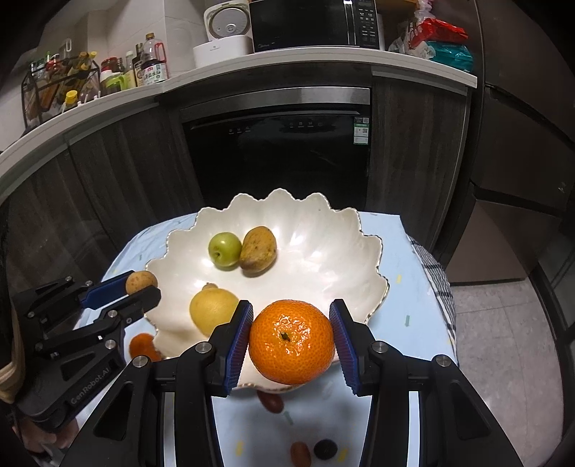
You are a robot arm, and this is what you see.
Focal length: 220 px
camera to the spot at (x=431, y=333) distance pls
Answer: Around 20.6 centimetres.
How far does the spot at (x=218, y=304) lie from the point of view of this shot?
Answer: Around 21.0 centimetres.
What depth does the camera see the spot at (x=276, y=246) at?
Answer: I'd say 30.7 centimetres.
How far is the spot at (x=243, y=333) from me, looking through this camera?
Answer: Estimated at 9.2 centimetres.
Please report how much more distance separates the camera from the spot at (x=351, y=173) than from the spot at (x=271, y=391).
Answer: My estimate is 51.9 centimetres.
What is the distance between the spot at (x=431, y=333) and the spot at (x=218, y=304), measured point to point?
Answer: The distance is about 24.1 centimetres.
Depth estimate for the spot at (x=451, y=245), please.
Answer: Somewhere near 67.0 centimetres.
